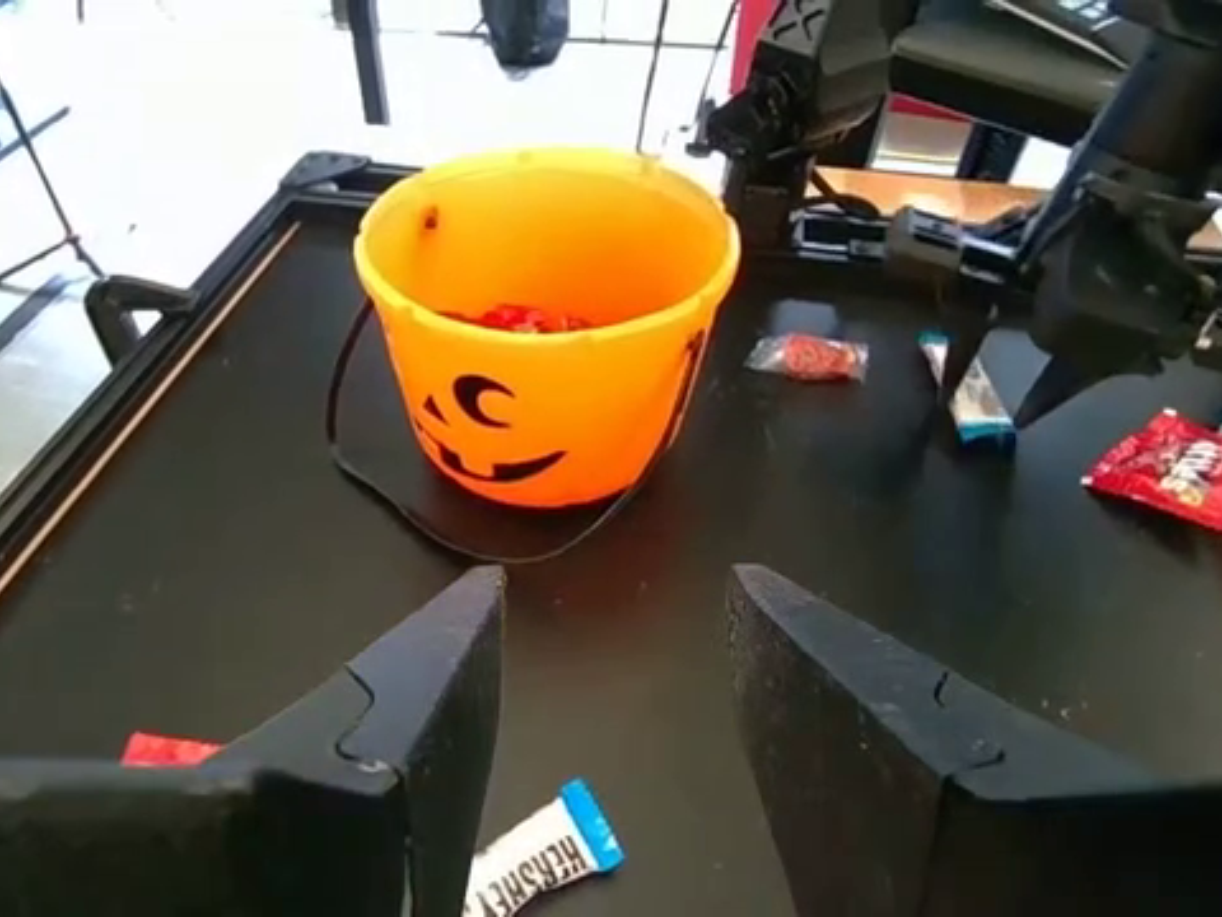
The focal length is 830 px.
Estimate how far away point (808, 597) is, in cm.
9.2
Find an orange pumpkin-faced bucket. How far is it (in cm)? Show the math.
Pixel: (576, 233)
Edges: (546, 151), (546, 505)
Span in the image = 505 - 151 = 354 px
Real span: about 19.3 cm
Distance = focal length * real span / span in the image = 830 * 19.3 / 354 = 45.3 cm
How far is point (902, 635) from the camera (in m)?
0.39
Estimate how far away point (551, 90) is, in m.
2.84
